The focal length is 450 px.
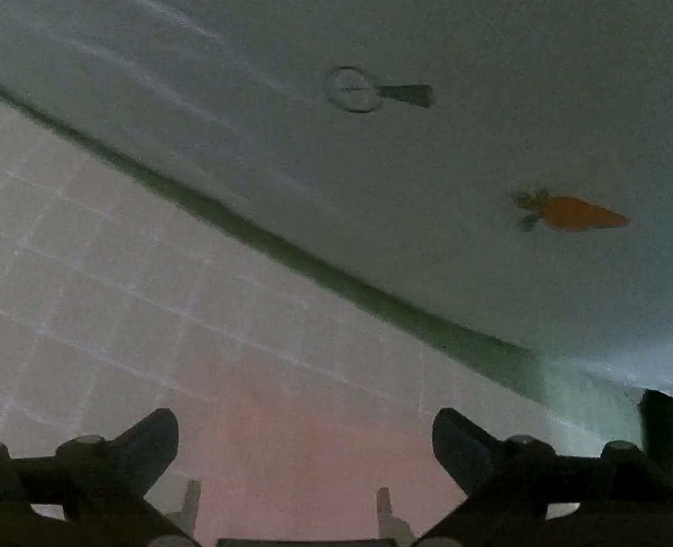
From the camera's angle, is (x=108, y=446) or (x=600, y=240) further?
(x=600, y=240)

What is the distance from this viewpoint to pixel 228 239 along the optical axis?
277mm

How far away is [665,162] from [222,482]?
0.26 meters

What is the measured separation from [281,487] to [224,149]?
17.4 cm

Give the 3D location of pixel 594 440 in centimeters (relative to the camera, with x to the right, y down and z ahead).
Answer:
(27.5, 17.1, 40.0)

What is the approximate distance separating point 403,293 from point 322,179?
111 mm

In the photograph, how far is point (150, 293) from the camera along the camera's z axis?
22.8 centimetres

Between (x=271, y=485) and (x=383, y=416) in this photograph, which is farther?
(x=383, y=416)

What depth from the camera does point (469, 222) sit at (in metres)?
0.23

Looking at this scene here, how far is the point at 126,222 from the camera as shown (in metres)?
0.24

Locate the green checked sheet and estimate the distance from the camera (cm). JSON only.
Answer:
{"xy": [2, 292], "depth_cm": 18.0}

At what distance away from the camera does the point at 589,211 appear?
0.20 meters

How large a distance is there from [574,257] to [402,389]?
13.6 centimetres

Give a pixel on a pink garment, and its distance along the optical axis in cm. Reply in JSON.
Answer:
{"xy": [300, 451], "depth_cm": 22.4}

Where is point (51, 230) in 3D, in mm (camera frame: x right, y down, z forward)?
(-155, -25, 213)

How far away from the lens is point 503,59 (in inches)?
5.98

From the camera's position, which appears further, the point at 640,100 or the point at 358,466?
the point at 358,466

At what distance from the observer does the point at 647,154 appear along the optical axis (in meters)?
0.17

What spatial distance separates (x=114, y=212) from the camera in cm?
24.3
